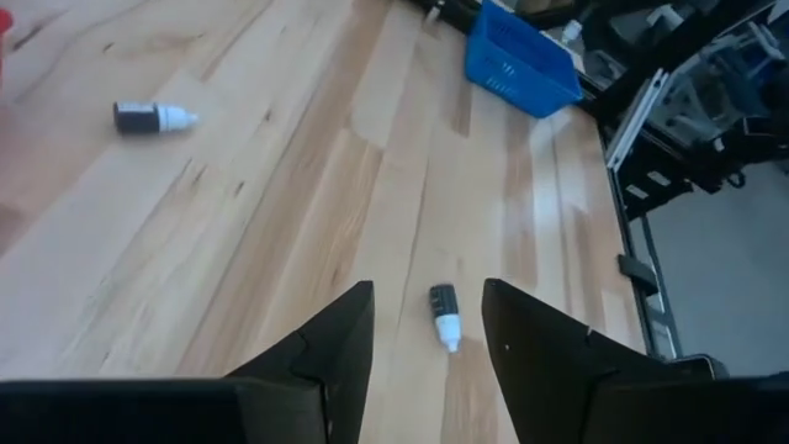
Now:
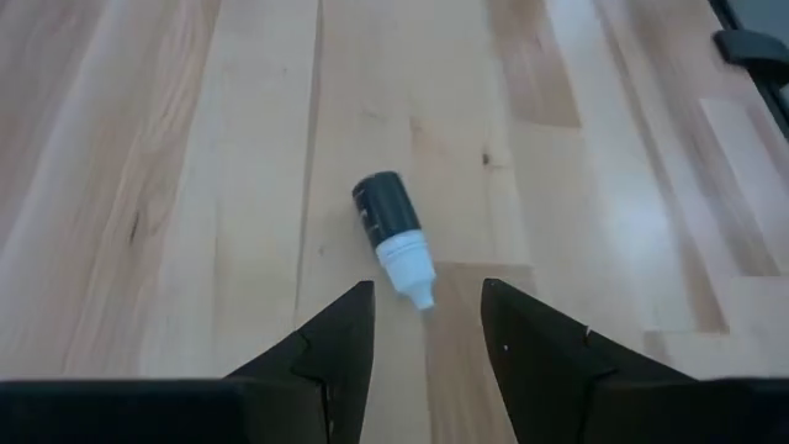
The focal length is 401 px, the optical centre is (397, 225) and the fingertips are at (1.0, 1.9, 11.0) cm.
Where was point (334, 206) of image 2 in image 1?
[418, 293]
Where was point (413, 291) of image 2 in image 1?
[448, 342]
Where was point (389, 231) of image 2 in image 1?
[445, 312]
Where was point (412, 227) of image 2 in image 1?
[455, 312]
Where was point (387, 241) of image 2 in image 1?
[442, 316]
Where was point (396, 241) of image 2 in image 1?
[446, 317]
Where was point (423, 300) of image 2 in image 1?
[452, 348]
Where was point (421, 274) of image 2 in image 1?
[453, 335]
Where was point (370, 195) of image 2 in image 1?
[439, 293]
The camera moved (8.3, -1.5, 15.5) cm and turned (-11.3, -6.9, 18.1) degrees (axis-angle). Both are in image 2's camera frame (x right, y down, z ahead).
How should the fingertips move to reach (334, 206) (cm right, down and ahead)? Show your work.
Same point in image 1: (418, 293)
Lens distortion: small
With the camera's turn undone = (418, 293) rotated by (11.3, 6.9, -18.1) degrees = (474, 197)
Parallax in x = 474 - 334 = 140 px
Pixels from centre = 474 - 397 = 77 px
Depth = (focal length * move right - pixels from centre * move ahead) / parallax = (401 * 8.3 - 77 * 15.5) / 140 = (3328.3 - 1193.5) / 140 = 2134.8 / 140 = 15.2 cm
Right of the camera = (x - centre x) * depth / focal length = (334 - 397) * 15.2 / 401 = -2.4 cm
Down from the camera = (y - centre y) * depth / focal length = (206 - 225) * 15.2 / 401 = -0.7 cm
Offset = (right, down, depth) - fingertips = (-2.4, -0.7, 15.2) - (1.0, 1.9, 11.0) = (-3.4, -2.6, 4.2) cm
Would the fingertips close on that exact spot? no
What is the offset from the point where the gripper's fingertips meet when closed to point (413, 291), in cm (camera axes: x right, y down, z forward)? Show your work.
Same point in image 1: (448, 342)
Lens distortion: small
With the camera's turn undone = (448, 342) rotated by (11.3, 6.9, -18.1) degrees = (517, 234)
Parallax in x = 517 - 413 = 104 px
Pixels from centre = 517 - 397 = 120 px
Depth = (focal length * move right - pixels from centre * move ahead) / parallax = (401 * 8.3 - 120 * 15.5) / 104 = (3328.3 - 1860) / 104 = 1468.3 / 104 = 14.1 cm
Right of the camera = (x - centre x) * depth / focal length = (413 - 397) * 14.1 / 401 = 0.6 cm
Down from the camera = (y - centre y) * depth / focal length = (291 - 225) * 14.1 / 401 = 2.3 cm
Offset = (right, down, depth) - fingertips = (0.6, 2.3, 14.1) - (1.0, 1.9, 11.0) = (-0.4, 0.4, 3.1) cm
Would the fingertips close on that exact spot? no
